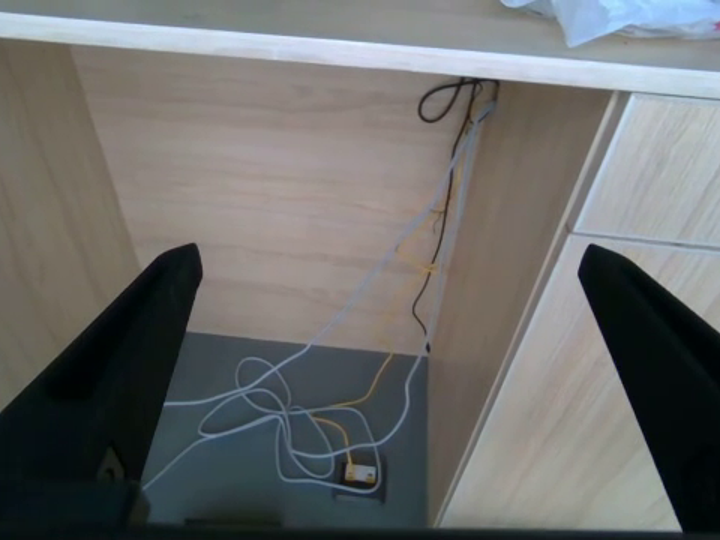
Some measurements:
Query: closer one? the spot at x=192, y=500 / the spot at x=296, y=57
Result: the spot at x=296, y=57
Query: please estimate depth for the spot at x=702, y=234
I need it in centimetres.
Result: 44.5 cm
Query: Looking at this photo, what's the depth of the spot at x=435, y=134? I need it in centimetres.
Result: 91.6 cm
Query: From the spot at x=239, y=171, how far is the spot at x=702, y=234? I need it in centimetres.
Result: 80.1 cm
Query: Check: the spot at x=348, y=197 nearer than 50 cm to camera?
Result: nope
Query: what's the real distance the spot at x=197, y=495 to the spot at x=296, y=57
I need it in centimetres.
Result: 99.4 cm
Query: What is the direct line distance between the spot at x=192, y=500 and the spot at x=435, y=134? I need it in centimetres.
Result: 90.2 cm
Query: At what distance from the camera does the spot at x=239, y=171 appear? I need it in centimetres.
Result: 100.6 cm
